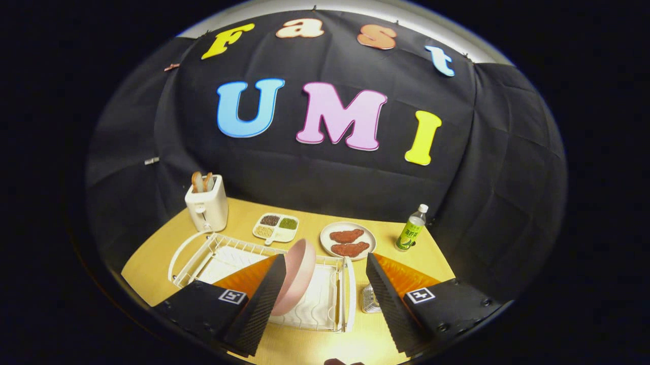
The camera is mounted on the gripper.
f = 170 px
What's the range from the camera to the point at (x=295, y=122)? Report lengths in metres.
0.598
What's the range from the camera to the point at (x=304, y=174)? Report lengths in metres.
0.705
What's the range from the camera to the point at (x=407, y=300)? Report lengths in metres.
0.062
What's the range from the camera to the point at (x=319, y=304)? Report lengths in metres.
0.312
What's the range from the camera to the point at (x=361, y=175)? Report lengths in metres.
0.725
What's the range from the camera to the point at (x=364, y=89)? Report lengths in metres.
0.550
